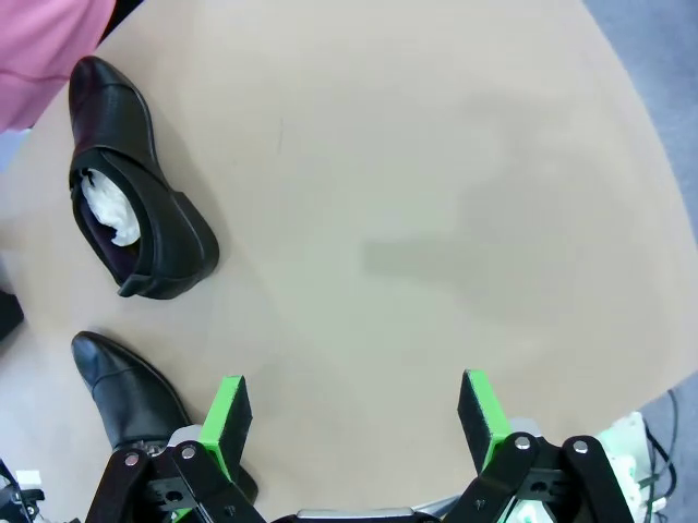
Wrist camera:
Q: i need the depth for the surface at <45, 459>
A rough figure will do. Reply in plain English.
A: The surface at <45, 459> appears at a camera distance of 19 inches.
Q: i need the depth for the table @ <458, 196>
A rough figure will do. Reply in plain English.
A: The table @ <458, 196> appears at a camera distance of 11 inches.
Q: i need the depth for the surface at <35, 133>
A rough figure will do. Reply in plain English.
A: The surface at <35, 133> appears at a camera distance of 14 inches.
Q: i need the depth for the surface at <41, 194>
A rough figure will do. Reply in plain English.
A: The surface at <41, 194> appears at a camera distance of 15 inches.
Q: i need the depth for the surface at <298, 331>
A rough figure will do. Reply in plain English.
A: The surface at <298, 331> appears at a camera distance of 13 inches.
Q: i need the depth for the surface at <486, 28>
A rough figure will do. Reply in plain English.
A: The surface at <486, 28> appears at a camera distance of 10 inches.
